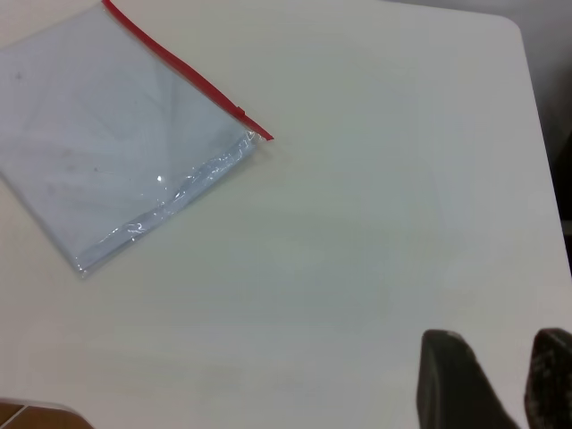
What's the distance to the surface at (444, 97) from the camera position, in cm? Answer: 63.5
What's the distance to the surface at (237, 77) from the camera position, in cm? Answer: 63.5
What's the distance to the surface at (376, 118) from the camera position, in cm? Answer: 61.3
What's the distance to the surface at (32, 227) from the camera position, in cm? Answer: 52.0
